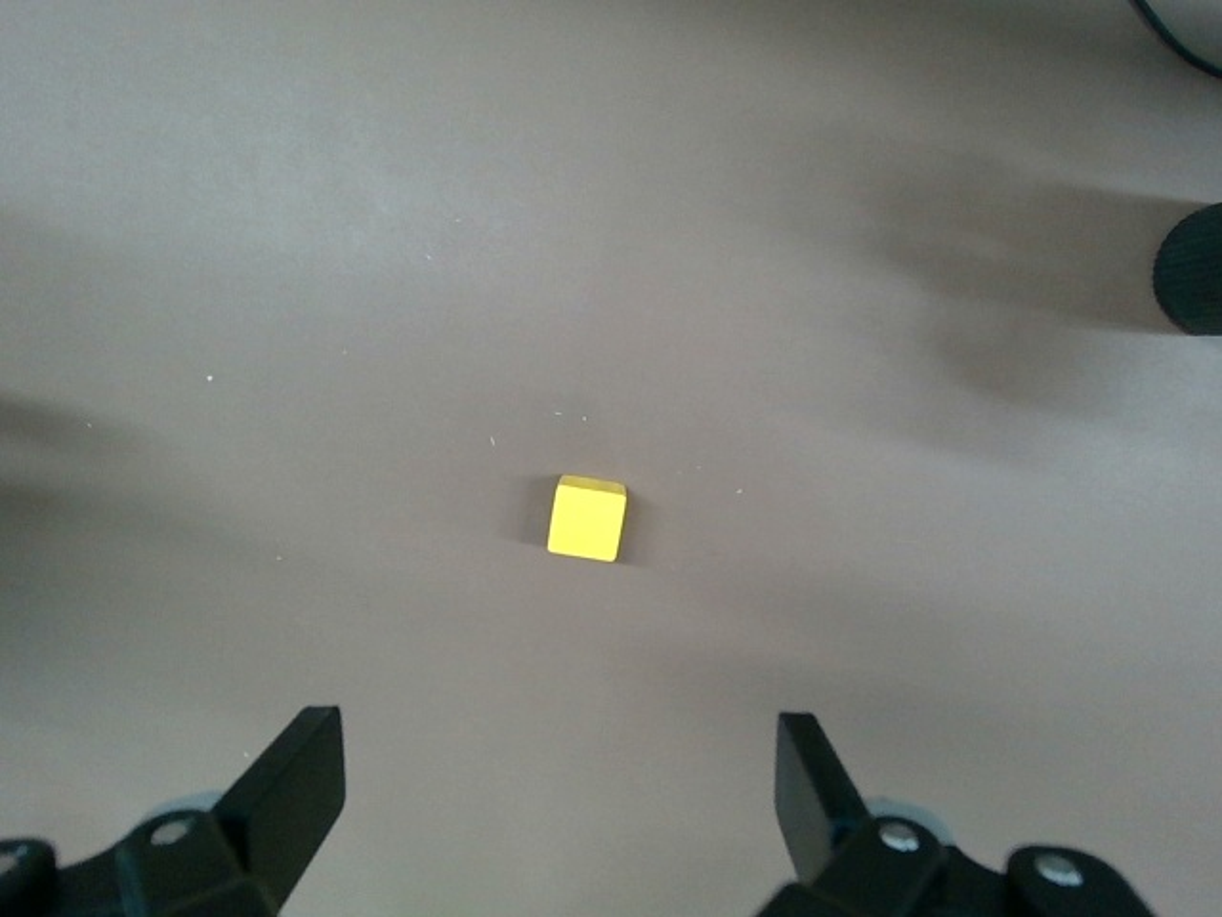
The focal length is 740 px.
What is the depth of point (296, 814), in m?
0.13
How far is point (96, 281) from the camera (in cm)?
54.8
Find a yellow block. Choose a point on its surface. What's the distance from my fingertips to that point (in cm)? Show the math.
Where the fingertips would meet: pixel (566, 730), depth ≈ 16.4 cm
Yellow block: pixel (587, 514), depth ≈ 52.2 cm
Forward = object depth - fingertip depth = 52.2 - 16.4 = 35.8 cm
Right of the fingertips ≈ -0.9 cm
Down from the fingertips ≈ -2.2 cm
Straight-line distance = √(forward² + right² + down²) = √(35.8² + (-0.9)² + (-2.2)²) = 35.9 cm
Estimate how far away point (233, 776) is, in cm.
60.4
